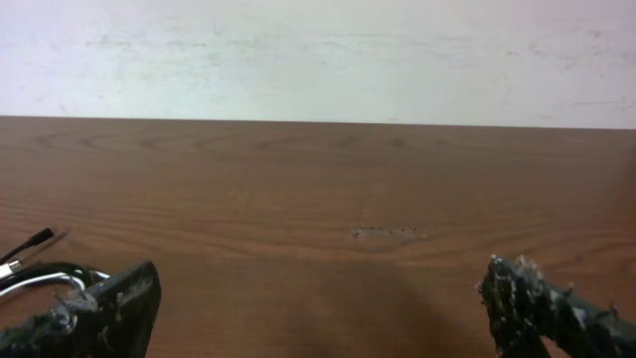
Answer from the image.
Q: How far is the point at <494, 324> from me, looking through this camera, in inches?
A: approximately 4 in
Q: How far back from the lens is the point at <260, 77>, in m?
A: approximately 0.58 m
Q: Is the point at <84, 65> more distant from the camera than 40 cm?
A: yes
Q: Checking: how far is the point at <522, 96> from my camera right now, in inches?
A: approximately 22 in
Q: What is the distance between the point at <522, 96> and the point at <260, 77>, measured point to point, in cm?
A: approximately 47 cm
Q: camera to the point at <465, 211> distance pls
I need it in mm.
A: approximately 387 mm
